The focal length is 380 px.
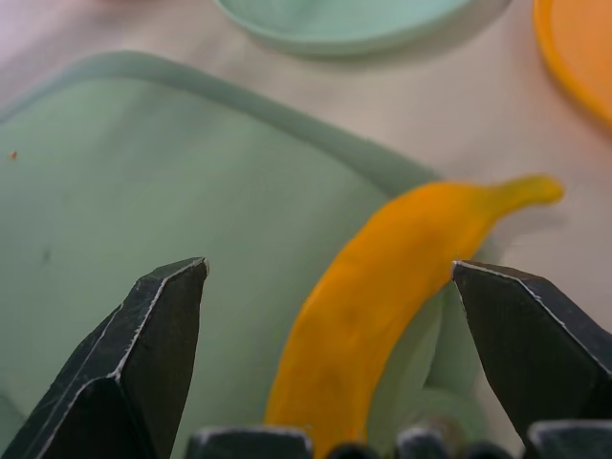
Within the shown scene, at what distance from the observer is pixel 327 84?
215 millimetres

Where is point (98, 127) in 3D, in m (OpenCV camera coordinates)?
(-0.122, -0.062, 0.228)

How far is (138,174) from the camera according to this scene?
205 millimetres

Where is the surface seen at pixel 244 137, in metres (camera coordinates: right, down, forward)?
(-0.031, -0.049, 0.203)

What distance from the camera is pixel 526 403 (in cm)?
7.2

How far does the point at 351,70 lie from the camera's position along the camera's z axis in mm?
216

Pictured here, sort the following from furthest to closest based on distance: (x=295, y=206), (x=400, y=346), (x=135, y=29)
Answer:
(x=135, y=29)
(x=295, y=206)
(x=400, y=346)

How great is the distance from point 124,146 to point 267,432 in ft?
0.67

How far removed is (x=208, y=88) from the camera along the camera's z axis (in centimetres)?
22.6

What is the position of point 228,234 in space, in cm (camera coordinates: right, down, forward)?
(-3.4, 0.3, 17.7)

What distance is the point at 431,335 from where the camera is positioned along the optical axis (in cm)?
14.0

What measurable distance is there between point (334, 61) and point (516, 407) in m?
0.20

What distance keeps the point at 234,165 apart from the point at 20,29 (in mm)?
248

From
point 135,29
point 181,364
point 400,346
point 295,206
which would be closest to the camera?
point 181,364

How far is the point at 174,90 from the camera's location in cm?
22.9

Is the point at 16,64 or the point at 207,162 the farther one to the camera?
the point at 16,64

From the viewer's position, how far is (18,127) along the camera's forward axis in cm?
24.2

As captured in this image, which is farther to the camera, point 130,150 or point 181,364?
point 130,150

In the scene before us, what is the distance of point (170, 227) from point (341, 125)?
0.10m

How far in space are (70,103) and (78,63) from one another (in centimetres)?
4.0

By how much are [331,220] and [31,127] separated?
8.16 inches

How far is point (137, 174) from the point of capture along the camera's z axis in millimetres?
205

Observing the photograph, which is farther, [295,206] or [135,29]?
[135,29]
